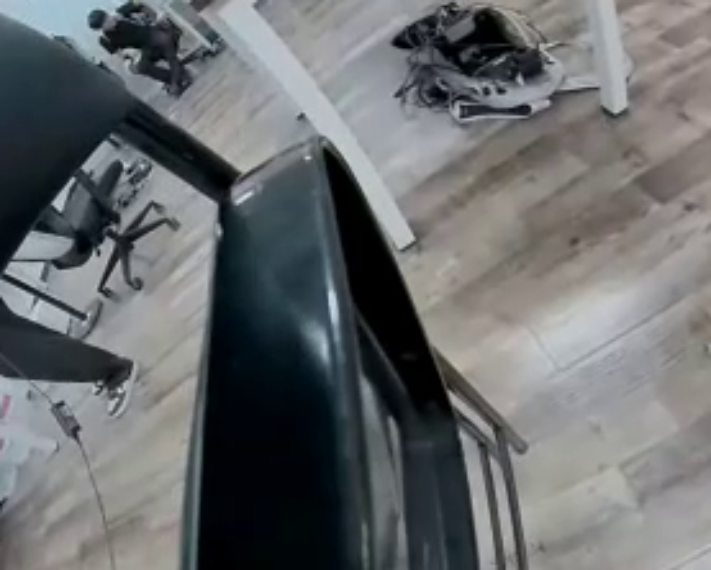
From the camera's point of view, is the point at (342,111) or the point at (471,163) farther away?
point at (342,111)

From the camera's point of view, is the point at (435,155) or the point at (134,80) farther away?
point at (134,80)

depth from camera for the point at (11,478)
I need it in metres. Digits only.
1.65

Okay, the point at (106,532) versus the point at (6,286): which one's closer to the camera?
point at (106,532)

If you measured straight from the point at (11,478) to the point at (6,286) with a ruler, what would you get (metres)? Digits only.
2.10

